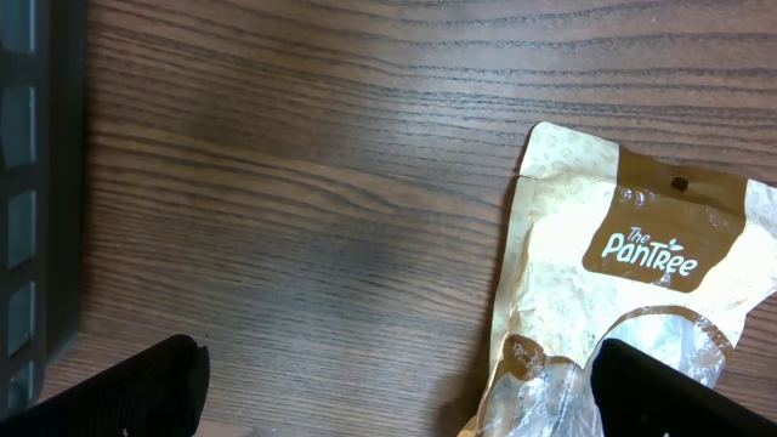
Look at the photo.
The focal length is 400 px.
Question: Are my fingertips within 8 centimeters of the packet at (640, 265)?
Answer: Nope

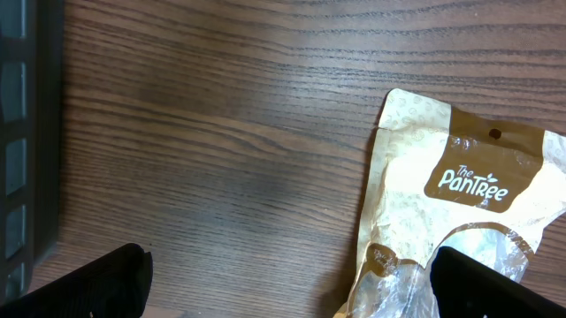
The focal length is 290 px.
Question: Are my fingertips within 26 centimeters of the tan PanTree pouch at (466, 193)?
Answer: Yep

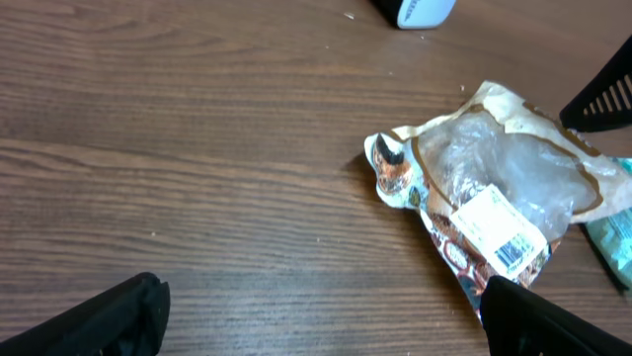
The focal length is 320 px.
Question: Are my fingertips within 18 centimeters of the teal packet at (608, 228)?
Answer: Nope

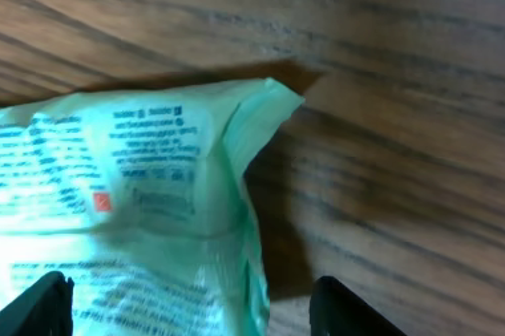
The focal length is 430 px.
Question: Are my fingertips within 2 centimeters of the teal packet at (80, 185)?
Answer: Nope

